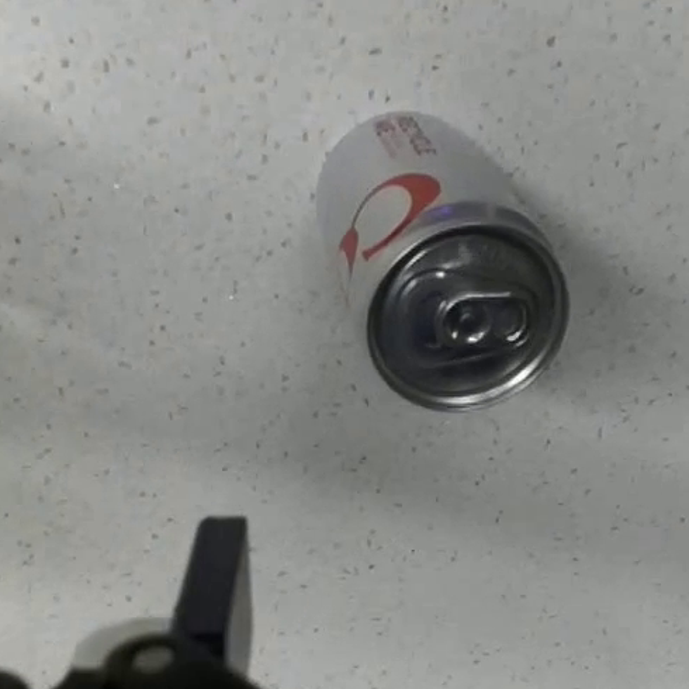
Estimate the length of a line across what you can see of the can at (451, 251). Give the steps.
True size ≈ 5.1 cm
Endpoints: (348, 299), (531, 216)
Size in the image = √((531 - 348)² + (299 - 216)²) = 201 px
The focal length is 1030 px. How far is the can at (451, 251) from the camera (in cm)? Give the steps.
Distance from the camera = focal length · true size / size in the image = 1030 · 5.1 / 201 = 26.1 cm
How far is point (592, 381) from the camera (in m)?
0.404
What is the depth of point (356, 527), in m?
0.428
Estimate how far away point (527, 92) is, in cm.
34.1
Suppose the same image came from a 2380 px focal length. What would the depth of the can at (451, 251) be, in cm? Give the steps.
Distance from the camera = focal length · true size / size in the image = 2380 · 5.1 / 201 = 60.4 cm
